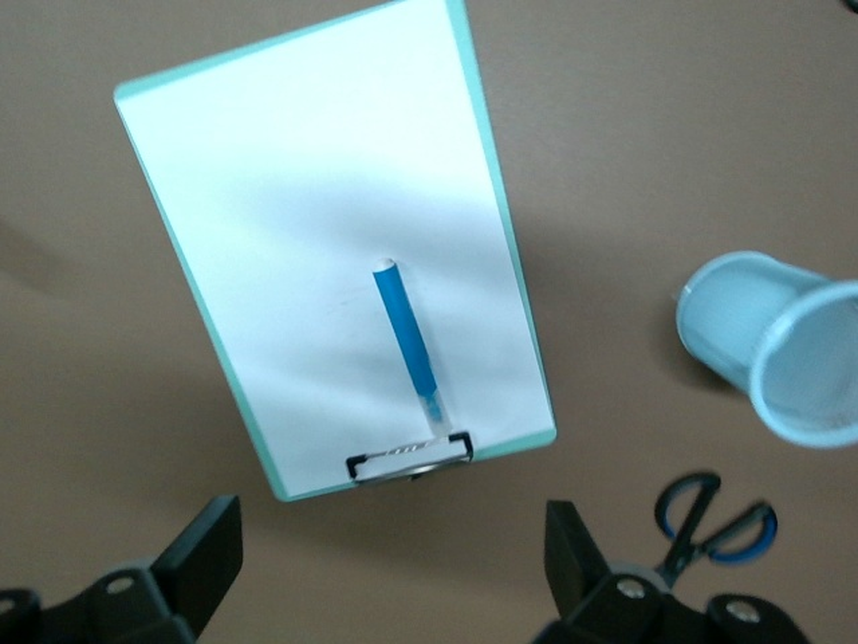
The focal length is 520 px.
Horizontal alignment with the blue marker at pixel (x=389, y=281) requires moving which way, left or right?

left

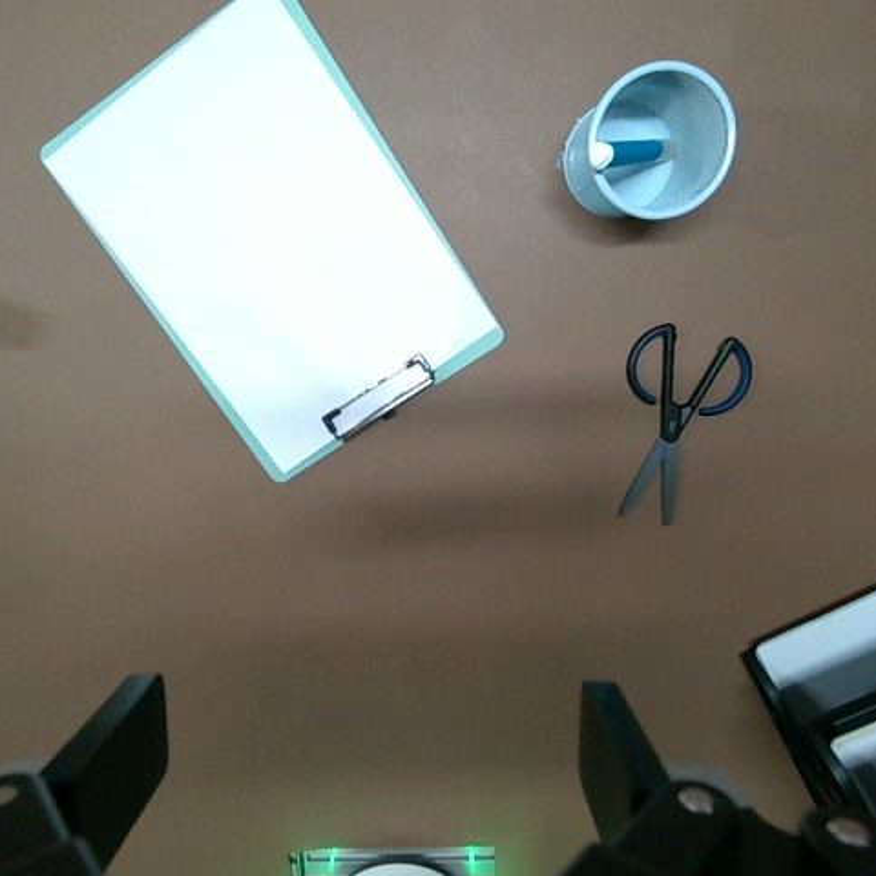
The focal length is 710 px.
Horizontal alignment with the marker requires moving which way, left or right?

right

